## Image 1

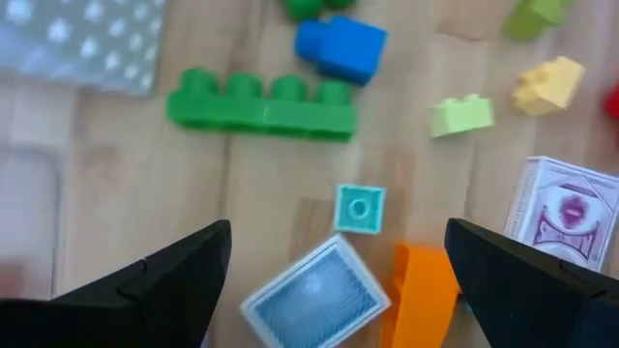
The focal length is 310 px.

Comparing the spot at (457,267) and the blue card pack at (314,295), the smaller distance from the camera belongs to the spot at (457,267).
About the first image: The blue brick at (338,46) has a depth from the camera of 0.208 m.
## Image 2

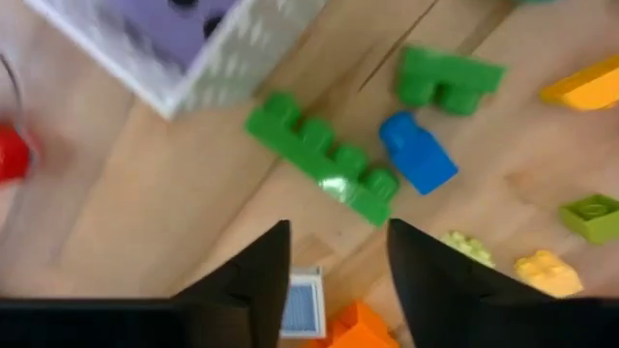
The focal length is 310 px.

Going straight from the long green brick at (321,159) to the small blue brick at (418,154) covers 0.068 m.
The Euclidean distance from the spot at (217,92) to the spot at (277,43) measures 0.053 m.
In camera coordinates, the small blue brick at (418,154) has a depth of 0.219 m.
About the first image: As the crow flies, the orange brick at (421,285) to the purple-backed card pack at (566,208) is 0.123 m.
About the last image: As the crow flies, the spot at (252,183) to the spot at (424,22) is 0.181 m.
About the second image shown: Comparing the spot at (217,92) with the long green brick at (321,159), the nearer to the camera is the spot at (217,92).
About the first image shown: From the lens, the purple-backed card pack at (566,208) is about 0.225 m away.
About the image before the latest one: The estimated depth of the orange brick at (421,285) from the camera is 0.211 m.
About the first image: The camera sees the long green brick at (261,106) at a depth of 0.207 m.
